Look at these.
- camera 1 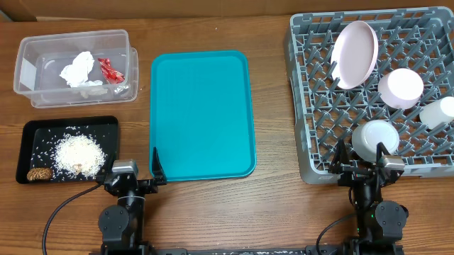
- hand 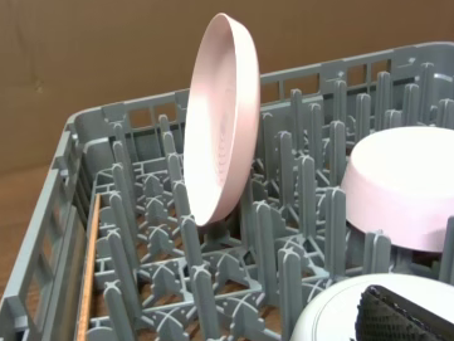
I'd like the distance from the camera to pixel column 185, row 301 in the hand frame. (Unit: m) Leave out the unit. 0.322
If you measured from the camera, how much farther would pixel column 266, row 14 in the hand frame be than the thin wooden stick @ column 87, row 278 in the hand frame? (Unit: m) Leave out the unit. 0.251
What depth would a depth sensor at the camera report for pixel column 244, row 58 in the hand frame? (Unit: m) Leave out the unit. 0.289
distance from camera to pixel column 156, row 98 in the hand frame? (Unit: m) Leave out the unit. 0.507
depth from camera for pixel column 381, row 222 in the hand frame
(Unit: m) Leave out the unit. 0.309
